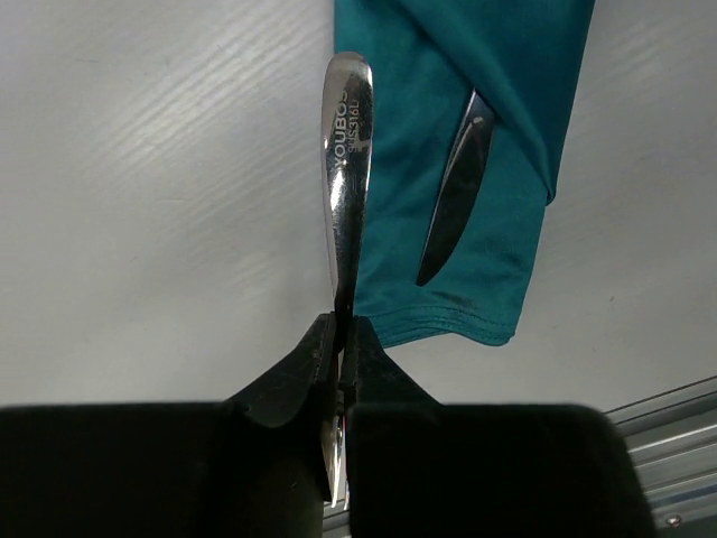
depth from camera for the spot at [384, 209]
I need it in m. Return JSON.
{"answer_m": 0.184}
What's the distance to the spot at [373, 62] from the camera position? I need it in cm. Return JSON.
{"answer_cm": 15.6}
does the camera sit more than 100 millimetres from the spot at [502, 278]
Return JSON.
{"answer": true}
